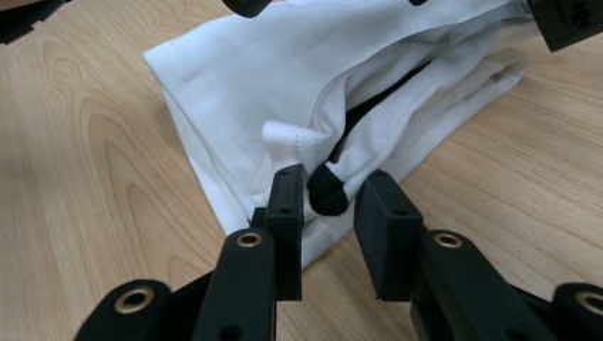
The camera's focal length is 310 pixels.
[INFO] pixel (424, 154) depth (mm): 140
[INFO] nearer item, pixel (354, 138) vs pixel (464, 192): pixel (354, 138)
[INFO] pixel (138, 34) depth value (mm): 295
